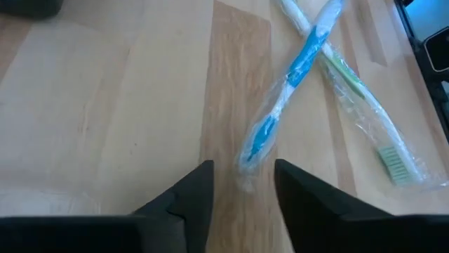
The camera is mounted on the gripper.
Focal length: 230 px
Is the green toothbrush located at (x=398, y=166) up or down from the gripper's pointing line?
down

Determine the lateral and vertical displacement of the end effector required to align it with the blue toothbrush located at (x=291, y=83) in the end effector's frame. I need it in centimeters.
3.2 right, 3.2 up

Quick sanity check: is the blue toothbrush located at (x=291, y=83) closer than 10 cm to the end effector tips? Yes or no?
yes

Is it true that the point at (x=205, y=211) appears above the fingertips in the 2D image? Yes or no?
no

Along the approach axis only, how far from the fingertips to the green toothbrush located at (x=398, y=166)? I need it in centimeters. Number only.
4.7

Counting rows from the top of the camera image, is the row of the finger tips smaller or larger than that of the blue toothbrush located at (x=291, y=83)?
larger

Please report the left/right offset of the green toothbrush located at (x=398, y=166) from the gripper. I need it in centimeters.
11.4 right

